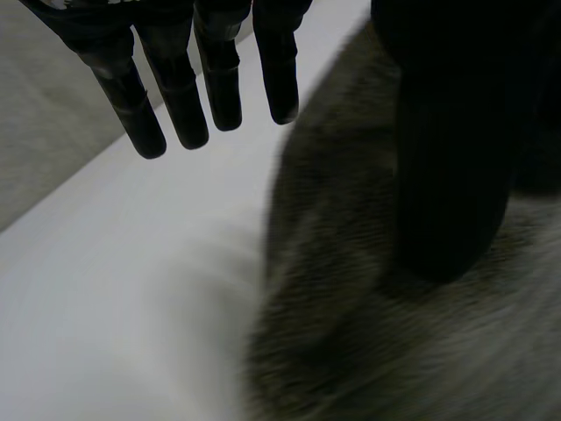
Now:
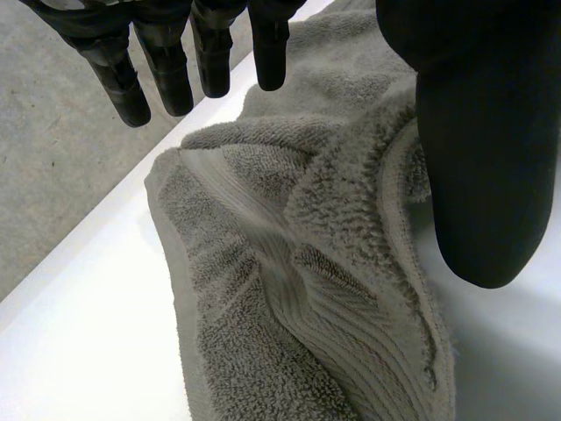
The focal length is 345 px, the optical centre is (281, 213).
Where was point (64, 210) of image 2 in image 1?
out of view
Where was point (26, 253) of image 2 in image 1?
out of view
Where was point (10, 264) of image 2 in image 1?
out of view
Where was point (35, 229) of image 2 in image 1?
out of view
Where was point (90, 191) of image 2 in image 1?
out of view
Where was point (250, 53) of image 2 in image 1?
hidden
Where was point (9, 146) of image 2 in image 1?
out of view
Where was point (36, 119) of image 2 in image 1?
out of view
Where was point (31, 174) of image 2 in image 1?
out of view
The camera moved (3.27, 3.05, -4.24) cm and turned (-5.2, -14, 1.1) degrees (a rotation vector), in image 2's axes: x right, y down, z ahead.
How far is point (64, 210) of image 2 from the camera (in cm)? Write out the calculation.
Match in image 1: out of view, so can't triangulate
Depth by eye ≈ 61.4 cm
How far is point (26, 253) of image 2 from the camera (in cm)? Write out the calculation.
Match in image 1: out of view, so can't triangulate
Depth by eye ≈ 59.6 cm
